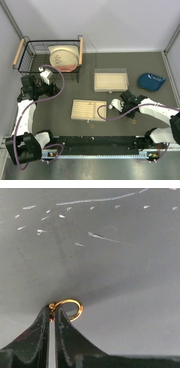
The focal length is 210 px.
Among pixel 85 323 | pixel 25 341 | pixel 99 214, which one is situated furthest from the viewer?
pixel 85 323

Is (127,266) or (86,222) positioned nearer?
(86,222)

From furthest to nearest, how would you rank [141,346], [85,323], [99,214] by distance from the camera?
[141,346] > [85,323] > [99,214]

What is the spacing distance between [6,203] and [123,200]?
0.059 m

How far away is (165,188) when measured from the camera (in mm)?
113

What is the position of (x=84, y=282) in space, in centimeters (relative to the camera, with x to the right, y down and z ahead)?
(-0.4, 0.3, 13.8)

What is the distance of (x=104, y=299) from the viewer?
0.151 meters

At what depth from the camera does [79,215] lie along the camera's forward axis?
11.1cm

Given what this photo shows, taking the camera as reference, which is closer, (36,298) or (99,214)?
(99,214)

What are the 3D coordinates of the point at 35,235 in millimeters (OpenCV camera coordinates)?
(-30, -23, 113)

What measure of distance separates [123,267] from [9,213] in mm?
75

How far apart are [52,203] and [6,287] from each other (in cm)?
6.0

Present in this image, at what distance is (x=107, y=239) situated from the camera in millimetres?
123

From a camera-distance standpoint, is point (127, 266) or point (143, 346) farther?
point (143, 346)

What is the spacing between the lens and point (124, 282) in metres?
0.145

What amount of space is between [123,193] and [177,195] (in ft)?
0.093

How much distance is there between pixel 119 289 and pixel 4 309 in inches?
3.16

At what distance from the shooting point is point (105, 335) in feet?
0.573

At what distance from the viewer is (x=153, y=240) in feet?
0.425

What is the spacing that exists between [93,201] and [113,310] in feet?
0.269

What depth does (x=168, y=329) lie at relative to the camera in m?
0.184

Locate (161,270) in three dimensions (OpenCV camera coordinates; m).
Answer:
(0.045, -0.005, 0.144)

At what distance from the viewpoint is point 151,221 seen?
122 millimetres
